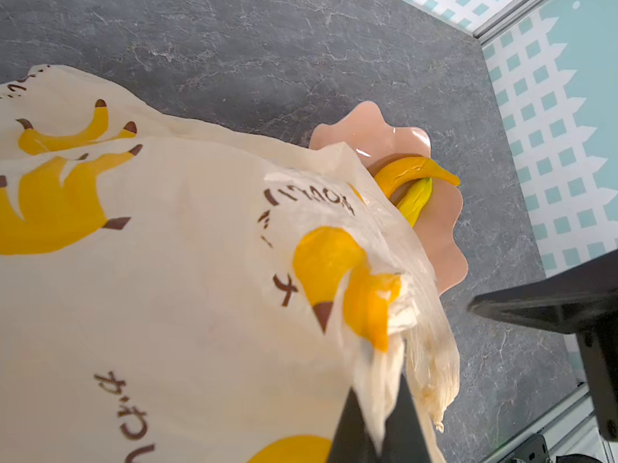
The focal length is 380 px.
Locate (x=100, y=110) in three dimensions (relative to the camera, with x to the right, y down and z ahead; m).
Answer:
(-0.130, -0.075, 0.266)

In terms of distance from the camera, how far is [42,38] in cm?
35.4

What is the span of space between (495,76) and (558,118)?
0.187 m

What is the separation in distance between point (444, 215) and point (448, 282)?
0.087 m

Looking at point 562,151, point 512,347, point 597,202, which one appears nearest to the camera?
point 512,347

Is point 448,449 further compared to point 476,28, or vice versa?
point 476,28

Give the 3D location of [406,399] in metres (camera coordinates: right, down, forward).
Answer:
(0.022, 0.033, 0.085)

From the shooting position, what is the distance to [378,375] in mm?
81

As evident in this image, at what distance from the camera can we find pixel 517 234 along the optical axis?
67.4 cm

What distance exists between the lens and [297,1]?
0.516m

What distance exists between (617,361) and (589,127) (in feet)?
2.124

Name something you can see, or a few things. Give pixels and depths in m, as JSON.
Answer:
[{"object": "pink plate", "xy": [391, 138], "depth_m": 0.483}]

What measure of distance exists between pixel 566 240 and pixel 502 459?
0.408 meters

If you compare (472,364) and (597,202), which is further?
(597,202)

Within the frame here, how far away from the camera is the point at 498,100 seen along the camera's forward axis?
0.807m

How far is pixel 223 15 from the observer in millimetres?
451

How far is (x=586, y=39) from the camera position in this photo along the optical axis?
2.081 feet

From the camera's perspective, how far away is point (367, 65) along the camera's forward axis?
0.563 metres
